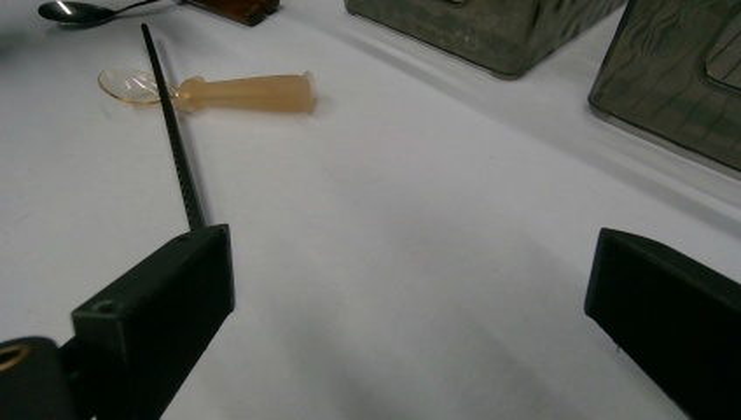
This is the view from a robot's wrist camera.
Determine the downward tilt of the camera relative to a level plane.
about 51°

